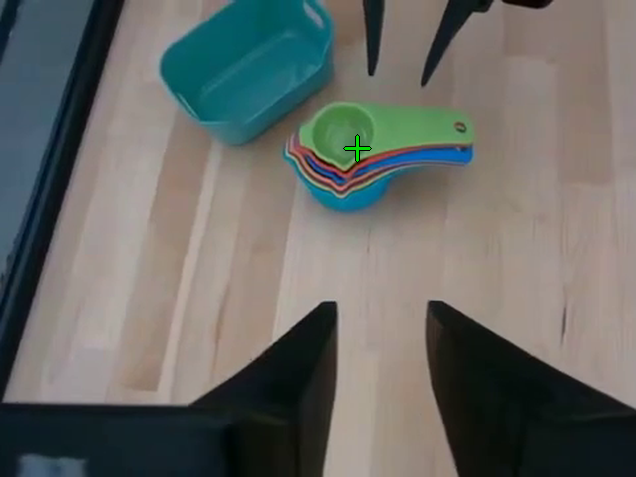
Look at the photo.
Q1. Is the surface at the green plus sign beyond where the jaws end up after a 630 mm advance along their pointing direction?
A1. no

